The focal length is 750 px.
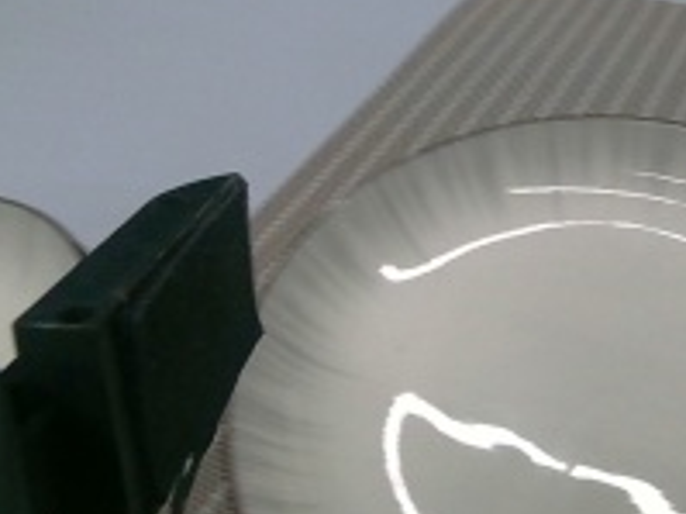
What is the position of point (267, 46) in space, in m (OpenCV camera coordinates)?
(-0.036, -0.103, 0.371)

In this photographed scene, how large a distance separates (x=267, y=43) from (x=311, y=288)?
18.6 cm

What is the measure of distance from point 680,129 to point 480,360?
0.351 ft

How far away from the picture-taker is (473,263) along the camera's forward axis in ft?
0.791

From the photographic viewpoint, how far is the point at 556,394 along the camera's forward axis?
7.98 inches

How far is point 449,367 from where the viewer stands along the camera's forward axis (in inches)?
8.56

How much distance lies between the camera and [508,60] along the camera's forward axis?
12.71 inches

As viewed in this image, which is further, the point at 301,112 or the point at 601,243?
the point at 301,112

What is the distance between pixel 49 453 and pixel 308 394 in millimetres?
140

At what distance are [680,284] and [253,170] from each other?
0.167 meters

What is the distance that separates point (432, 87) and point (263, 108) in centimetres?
7.4

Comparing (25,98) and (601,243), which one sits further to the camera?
(25,98)

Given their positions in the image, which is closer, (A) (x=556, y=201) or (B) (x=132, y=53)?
(A) (x=556, y=201)

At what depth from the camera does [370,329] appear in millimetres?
227

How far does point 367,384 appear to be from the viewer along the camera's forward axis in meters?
0.216

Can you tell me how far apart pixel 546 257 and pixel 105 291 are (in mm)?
185

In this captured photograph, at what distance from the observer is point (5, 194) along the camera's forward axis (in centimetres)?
32.2

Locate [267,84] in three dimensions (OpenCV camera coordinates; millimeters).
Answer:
(-34, -79, 347)

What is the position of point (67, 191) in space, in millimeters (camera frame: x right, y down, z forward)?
(-107, -27, 316)

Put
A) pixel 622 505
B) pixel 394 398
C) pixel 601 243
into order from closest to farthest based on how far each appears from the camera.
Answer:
pixel 622 505
pixel 394 398
pixel 601 243

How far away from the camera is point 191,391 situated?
0.086m

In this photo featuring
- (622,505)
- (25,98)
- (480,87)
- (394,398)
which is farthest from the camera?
(25,98)

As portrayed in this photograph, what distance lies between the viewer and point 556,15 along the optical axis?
342mm
